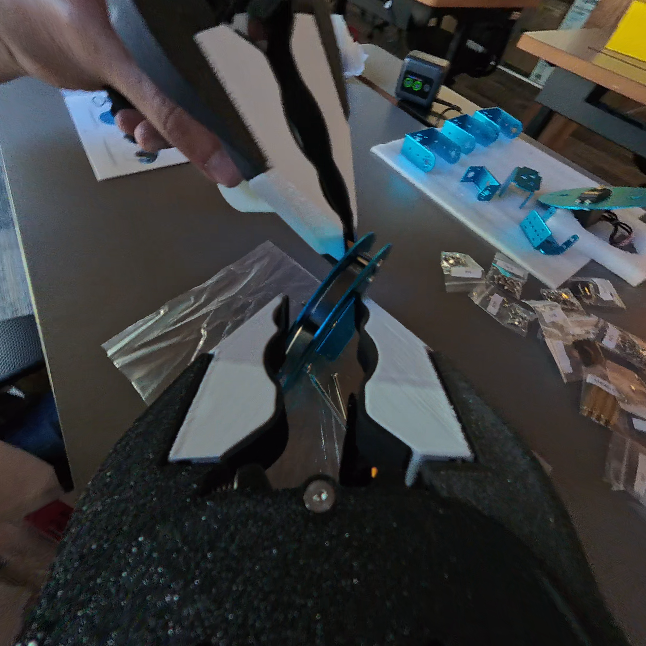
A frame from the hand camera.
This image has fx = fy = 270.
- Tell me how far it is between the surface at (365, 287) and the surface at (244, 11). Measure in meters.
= 0.120
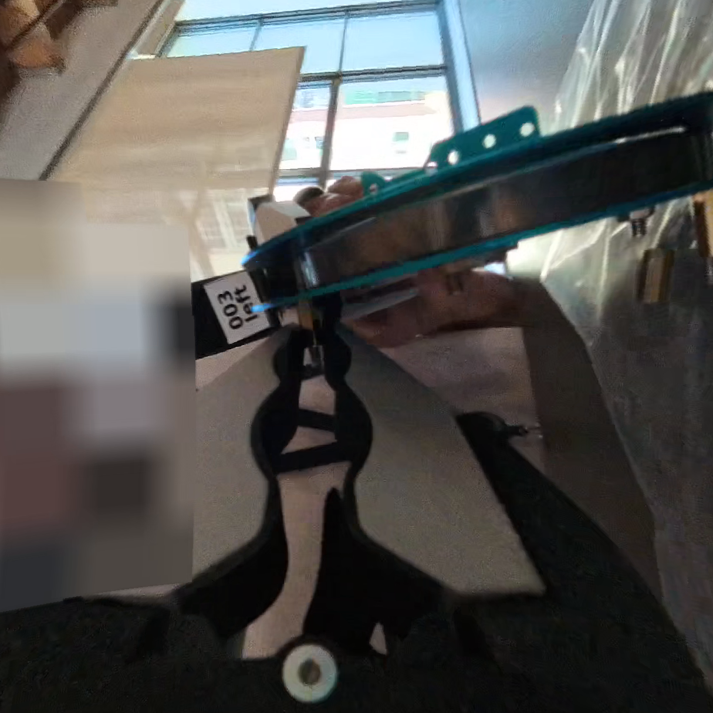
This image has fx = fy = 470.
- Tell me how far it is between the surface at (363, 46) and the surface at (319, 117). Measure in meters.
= 1.101
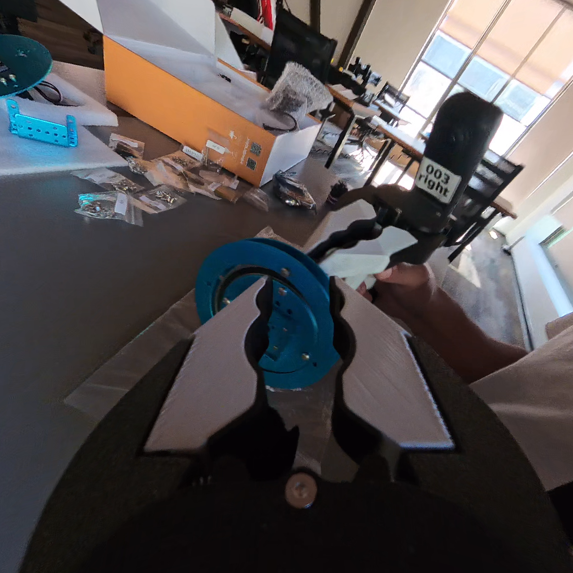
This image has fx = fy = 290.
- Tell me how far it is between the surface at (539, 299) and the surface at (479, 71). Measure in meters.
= 4.001
